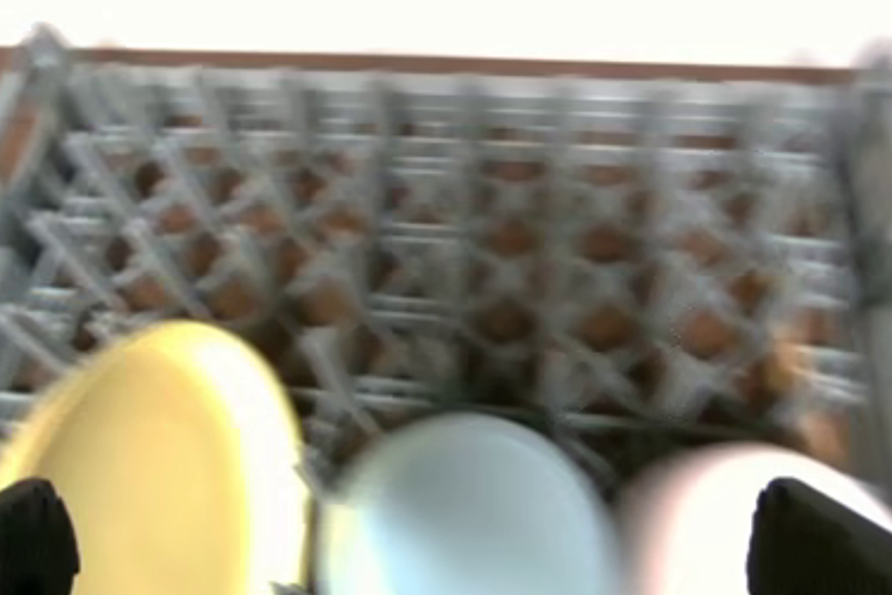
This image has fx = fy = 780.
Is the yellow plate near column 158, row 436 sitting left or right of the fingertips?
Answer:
Should be left.
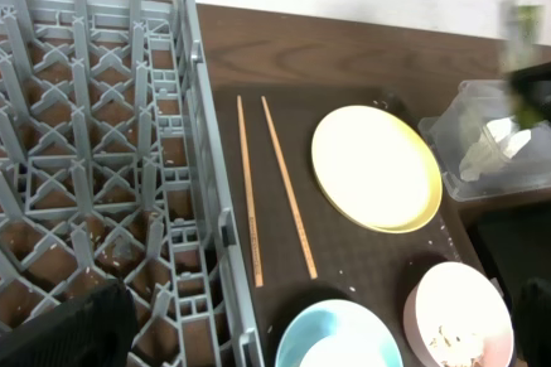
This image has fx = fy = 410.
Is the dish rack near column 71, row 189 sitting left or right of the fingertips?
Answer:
Should be left.
